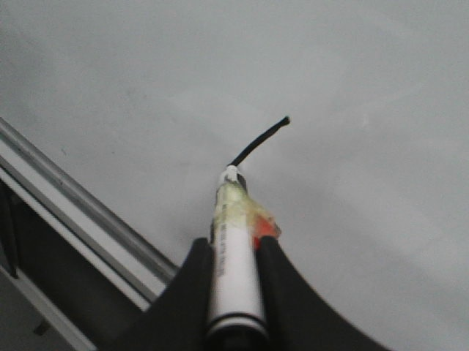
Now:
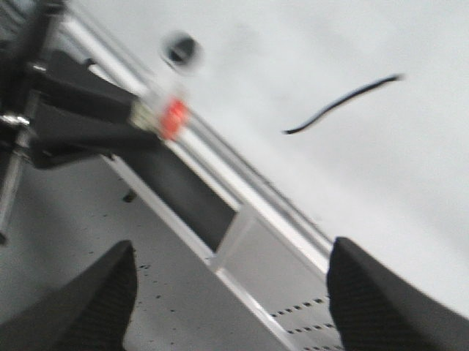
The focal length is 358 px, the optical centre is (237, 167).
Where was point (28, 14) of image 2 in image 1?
out of view
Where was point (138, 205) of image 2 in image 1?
[50, 338]
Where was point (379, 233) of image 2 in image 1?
hidden
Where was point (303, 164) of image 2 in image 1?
hidden
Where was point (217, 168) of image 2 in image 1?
[125, 266]
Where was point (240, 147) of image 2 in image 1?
[148, 233]
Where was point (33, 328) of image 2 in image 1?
on the gripper
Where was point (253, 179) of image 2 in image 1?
[165, 273]
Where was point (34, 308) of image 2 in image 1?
on the gripper
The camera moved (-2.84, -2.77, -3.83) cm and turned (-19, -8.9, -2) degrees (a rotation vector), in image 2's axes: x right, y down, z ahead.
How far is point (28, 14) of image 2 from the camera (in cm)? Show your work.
Same point in image 1: out of view, so can't triangulate
Depth by eye ≈ 21.1 cm
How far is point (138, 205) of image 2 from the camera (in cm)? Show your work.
Same point in image 1: (50, 338)
Lens distortion: small
With the camera's turn undone = (50, 338) rotated by (19, 8.9, 2) degrees = (126, 197)
Disparity in x = 126 - 138 = -12 px
Pixels from centre = 126 - 237 = -111 px
Depth = (focal length * move right - pixels from centre * move ahead) / disparity = (358 * (-2.84) - (-111) * (-3.83)) / (-12) = (-1016.72 - 425.13) / (-12) = -1441.85 / (-12) = 120.2 cm
